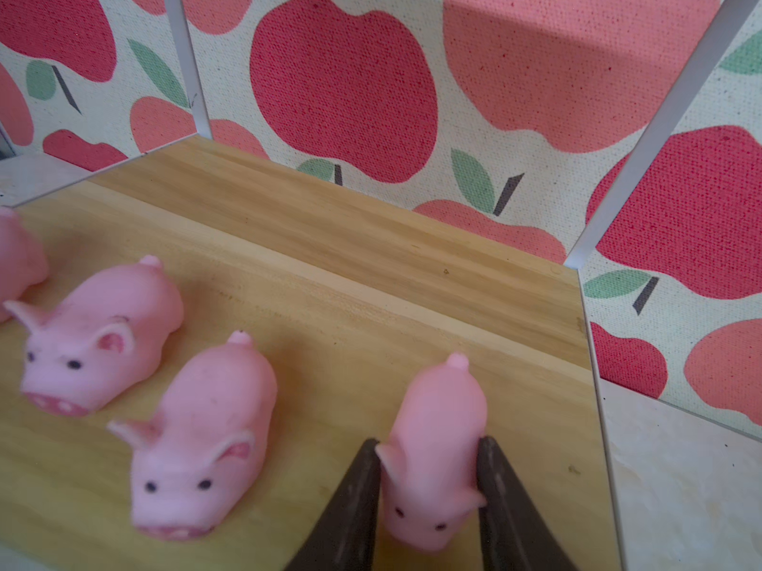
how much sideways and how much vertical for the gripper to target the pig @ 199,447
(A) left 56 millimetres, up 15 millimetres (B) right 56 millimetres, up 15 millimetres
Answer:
A
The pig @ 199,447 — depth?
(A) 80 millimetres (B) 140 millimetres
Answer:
A
